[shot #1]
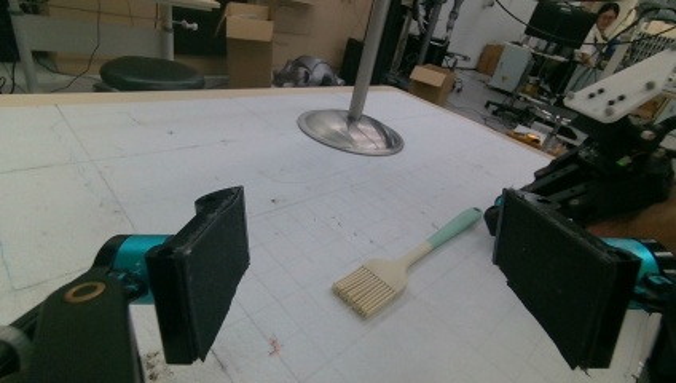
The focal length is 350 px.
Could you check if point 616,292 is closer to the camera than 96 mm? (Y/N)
Y
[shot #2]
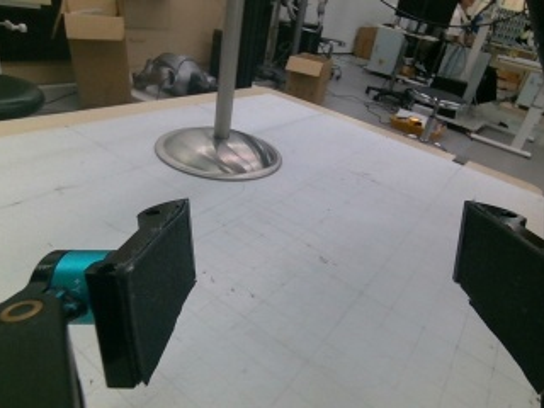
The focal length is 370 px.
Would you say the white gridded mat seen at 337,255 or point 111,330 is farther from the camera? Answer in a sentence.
Ranking the white gridded mat seen at 337,255 and point 111,330 by depth, the farther comes out as the white gridded mat seen at 337,255.
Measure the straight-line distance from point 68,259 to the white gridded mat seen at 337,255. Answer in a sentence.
distance from point 68,259 to the white gridded mat seen at 337,255 is roughly 252 mm
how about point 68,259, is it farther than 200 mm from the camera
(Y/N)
N
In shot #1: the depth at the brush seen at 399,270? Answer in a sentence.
Along the camera's viewing axis, the brush seen at 399,270 is 252 mm out.
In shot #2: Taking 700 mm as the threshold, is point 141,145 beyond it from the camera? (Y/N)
N
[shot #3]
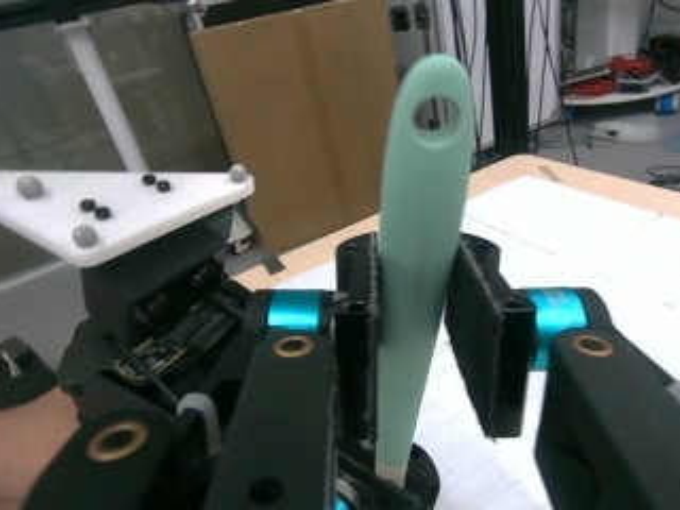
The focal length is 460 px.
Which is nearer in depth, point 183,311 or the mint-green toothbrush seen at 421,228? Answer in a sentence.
Between point 183,311 and the mint-green toothbrush seen at 421,228, the one more in the foreground is the mint-green toothbrush seen at 421,228.
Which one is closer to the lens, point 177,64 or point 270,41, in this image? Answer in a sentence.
Between point 177,64 and point 270,41, the one closer to the camera is point 270,41.
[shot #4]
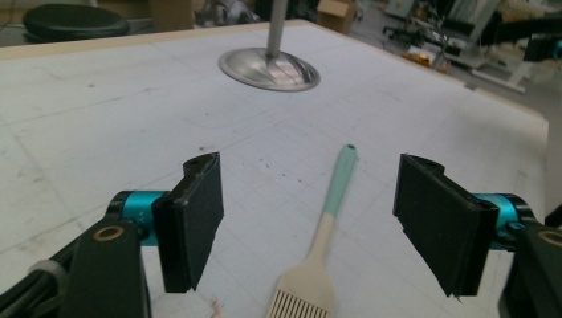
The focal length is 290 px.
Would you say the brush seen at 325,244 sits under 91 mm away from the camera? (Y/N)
N
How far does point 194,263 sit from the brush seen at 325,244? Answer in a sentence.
A string stretched from the brush seen at 325,244 to point 194,263 would measure 136 mm.
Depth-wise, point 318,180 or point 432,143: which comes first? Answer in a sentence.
Comparing point 318,180 and point 432,143, the smaller distance from the camera belongs to point 318,180.
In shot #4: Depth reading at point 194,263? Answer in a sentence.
The distance between the lens and point 194,263 is 75 mm.
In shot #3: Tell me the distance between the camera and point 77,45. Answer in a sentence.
Seen from the camera, point 77,45 lies at a depth of 1826 mm.
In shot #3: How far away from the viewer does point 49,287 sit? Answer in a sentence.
The camera is separated from point 49,287 by 2216 mm.
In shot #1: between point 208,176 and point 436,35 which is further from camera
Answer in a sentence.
Ranking point 208,176 and point 436,35 by depth, the farther comes out as point 436,35.
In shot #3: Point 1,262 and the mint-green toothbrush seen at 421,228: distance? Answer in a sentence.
The distance separating point 1,262 and the mint-green toothbrush seen at 421,228 is roughly 2711 mm.
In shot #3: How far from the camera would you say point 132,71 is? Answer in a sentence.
From where the picture was taken, point 132,71 is about 2170 mm away.
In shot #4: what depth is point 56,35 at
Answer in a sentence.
The distance between the lens and point 56,35 is 917 mm.
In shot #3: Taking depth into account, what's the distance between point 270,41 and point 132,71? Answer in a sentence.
Between point 270,41 and point 132,71, the distance is 831 mm.
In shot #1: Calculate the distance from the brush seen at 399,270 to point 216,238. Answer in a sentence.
The segment joining the brush seen at 399,270 and point 216,238 has a length of 196 mm.
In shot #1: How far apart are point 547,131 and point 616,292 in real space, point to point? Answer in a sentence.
The estimated distance from point 616,292 to point 547,131 is 2978 mm.
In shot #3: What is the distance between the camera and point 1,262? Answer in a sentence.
The camera's distance to point 1,262 comes out to 2268 mm.
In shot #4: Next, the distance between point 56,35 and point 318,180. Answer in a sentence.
Point 318,180 lies at a distance from point 56,35 of about 1092 mm.
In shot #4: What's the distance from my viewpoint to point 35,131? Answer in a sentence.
From where the picture was taken, point 35,131 is about 233 mm away.
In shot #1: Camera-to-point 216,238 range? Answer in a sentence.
The estimated depth of point 216,238 from the camera is 76 mm.
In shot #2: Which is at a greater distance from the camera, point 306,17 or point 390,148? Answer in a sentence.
Of point 306,17 and point 390,148, the one with the larger depth is point 306,17.
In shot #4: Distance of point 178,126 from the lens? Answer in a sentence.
Point 178,126 appears at a camera distance of 273 mm.
